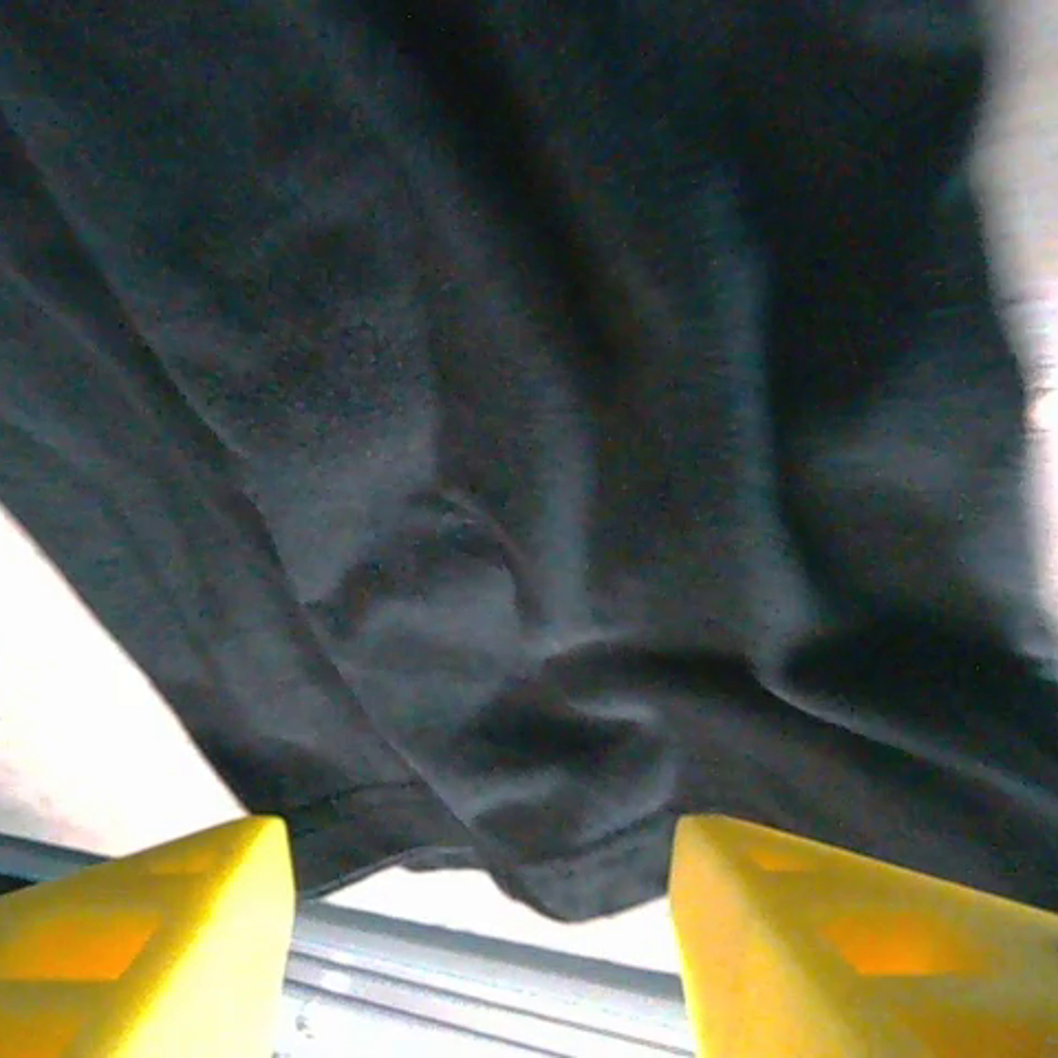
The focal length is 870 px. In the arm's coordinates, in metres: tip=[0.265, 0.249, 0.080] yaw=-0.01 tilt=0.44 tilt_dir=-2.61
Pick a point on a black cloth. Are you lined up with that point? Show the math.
Black cloth: at (499, 391)
Going straight down, the gripper lands at: (632, 502)
Gap right in the picture ≈ -0.023 m
Gap up in the picture ≈ 0.017 m
Picture right, in the arm's axes = (cos(yaw), sin(yaw)) = (cos(-0.01), sin(-0.01)) = (1.000, -0.010)
Picture up, in the arm's axes = (-sin(yaw), cos(yaw)) = (0.010, 1.000)
Move = gap right × picture right + gap up × picture up = -0.023 × (1.000, -0.010) + 0.017 × (0.010, 1.000) = (-0.023, 0.017) m
Goal = tip + move = (0.265, 0.249) + (-0.023, 0.017) = (0.242, 0.266) m
Length of the move = √((-0.023)² + 0.017²) = 0.029 m
Lined up (within 0.02 m)? 0.029 ≥ 0.02, so no
